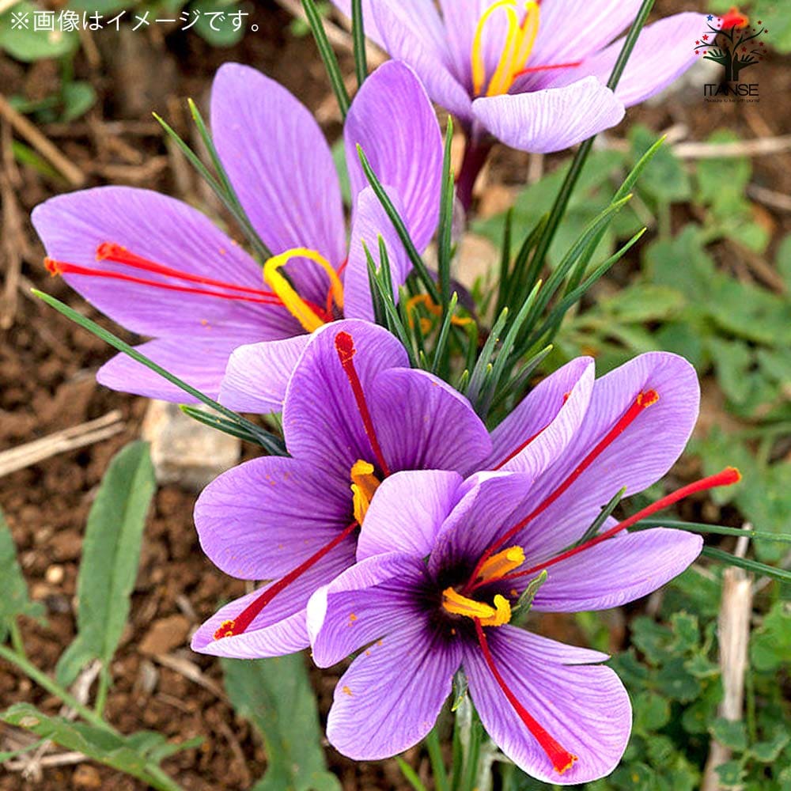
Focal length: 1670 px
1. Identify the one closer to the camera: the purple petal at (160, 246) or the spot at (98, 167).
The purple petal at (160, 246)
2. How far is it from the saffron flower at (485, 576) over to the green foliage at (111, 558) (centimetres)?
7.2 cm
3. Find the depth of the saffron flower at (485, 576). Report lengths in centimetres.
21.4 cm
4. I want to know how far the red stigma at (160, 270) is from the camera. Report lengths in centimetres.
22.8 cm
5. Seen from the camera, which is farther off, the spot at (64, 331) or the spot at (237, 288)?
The spot at (64, 331)
